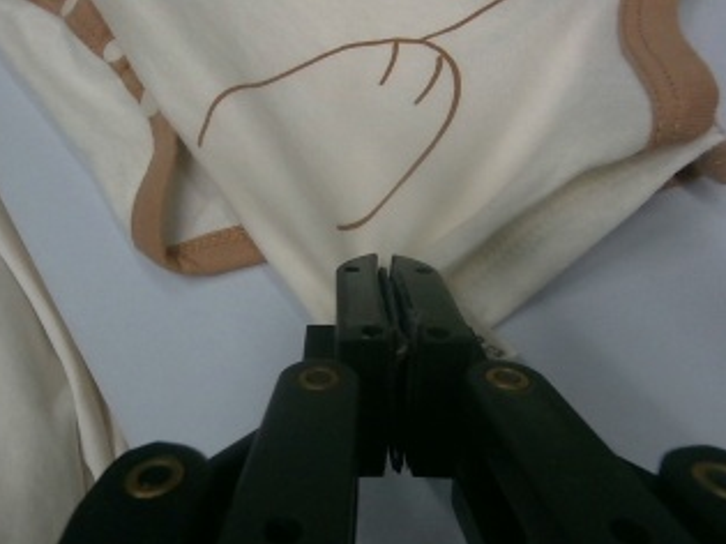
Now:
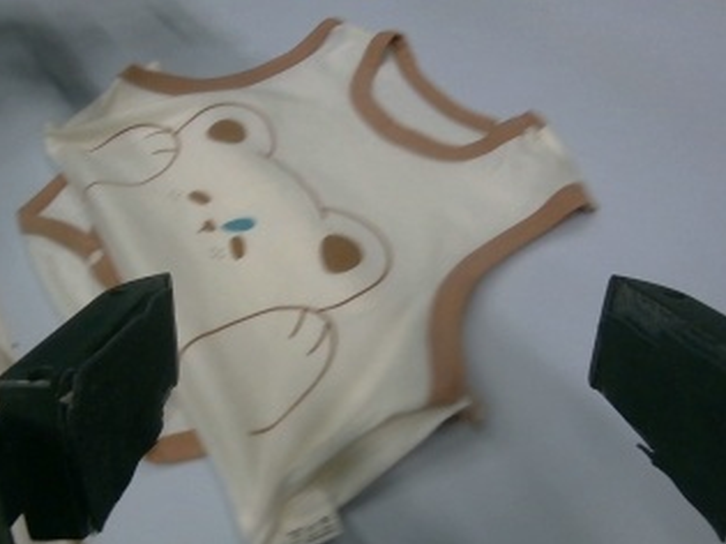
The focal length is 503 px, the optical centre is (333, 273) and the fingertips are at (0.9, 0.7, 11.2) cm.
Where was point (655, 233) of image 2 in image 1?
out of view
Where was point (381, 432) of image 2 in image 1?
[566, 198]
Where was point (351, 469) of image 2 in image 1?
[510, 268]
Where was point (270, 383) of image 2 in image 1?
[362, 150]
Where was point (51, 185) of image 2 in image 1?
out of view
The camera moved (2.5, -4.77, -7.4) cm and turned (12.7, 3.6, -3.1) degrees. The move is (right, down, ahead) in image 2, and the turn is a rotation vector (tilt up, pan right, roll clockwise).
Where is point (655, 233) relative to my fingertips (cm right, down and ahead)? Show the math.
Match in image 1: out of view, so can't triangulate
Depth by eye ≈ 22.9 cm
Right of the camera = (x − centre x) × depth ÷ focal length = (655 − 333) × 22.9 ÷ 503 = 14.7 cm
Down from the camera = (y − centre y) × depth ÷ focal length = (233 − 273) × 22.9 ÷ 503 = -1.8 cm
Offset = (right, down, depth) − fingertips = (14.7, -1.8, 22.9) − (0.9, 0.7, 11.2) = (13.8, -2.5, 11.7) cm
Between the fingers? no
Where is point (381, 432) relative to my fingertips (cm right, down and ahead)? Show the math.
Match in image 1: (566, 198)
Lens distortion: small
Without the rotation = (566, 198) rotated by (-12.7, -3.6, 3.1) degrees = (528, 322)
Disparity in x = 528 − 381 = 147 px
Pixels from centre = 528 − 333 = 195 px
Depth = (focal length × move right − pixels from centre × move ahead) ÷ disparity = (503 × 2.5 − 195 × (-7.4)) ÷ 147 = (1257.5 − (-1443)) ÷ 147 = 2700.5 ÷ 147 = 18.4 cm
Right of the camera = (x − centre x) × depth ÷ focal length = (381 − 333) × 18.4 ÷ 503 = 1.8 cm
Down from the camera = (y − centre y) × depth ÷ focal length = (432 − 273) × 18.4 ÷ 503 = 5.8 cm
Offset = (right, down, depth) − fingertips = (1.8, 5.8, 18.4) − (0.9, 0.7, 11.2) = (0.9, 5.1, 7.2) cm
Between the fingers? no
